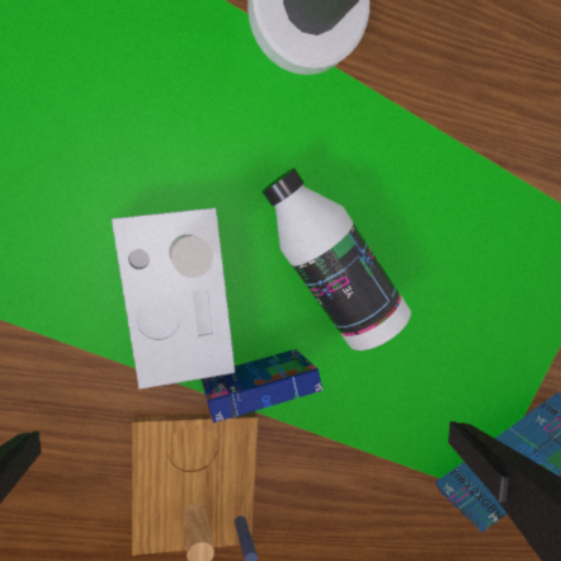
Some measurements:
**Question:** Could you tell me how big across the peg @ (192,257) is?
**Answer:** Roughly 2.6 cm

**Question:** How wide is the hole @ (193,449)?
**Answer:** Roughly 4.2 cm

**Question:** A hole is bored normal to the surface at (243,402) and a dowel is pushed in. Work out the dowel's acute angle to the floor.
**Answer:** Roughly 90 degrees

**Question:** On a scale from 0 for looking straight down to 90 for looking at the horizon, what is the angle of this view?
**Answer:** Roughly 17 degrees

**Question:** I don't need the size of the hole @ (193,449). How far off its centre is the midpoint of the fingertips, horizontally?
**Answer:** Roughly 13.5 cm

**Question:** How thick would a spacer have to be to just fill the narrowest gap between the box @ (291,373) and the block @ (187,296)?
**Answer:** Roughly 0.7 cm

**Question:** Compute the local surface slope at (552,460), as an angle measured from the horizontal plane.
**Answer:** Roughly 76 degrees

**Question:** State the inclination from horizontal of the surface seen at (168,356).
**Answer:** Roughly 0 degrees

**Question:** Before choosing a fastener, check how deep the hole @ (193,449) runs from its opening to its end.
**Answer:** Roughly 0.3 cm

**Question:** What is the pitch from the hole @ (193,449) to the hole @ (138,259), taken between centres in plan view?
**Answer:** Roughly 16.6 cm

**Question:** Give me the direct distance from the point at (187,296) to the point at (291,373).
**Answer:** Roughly 9.8 cm

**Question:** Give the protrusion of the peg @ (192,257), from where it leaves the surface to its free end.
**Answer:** Roughly 4.7 cm

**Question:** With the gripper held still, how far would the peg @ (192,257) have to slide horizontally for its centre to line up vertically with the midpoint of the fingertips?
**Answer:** Roughly 3.2 cm

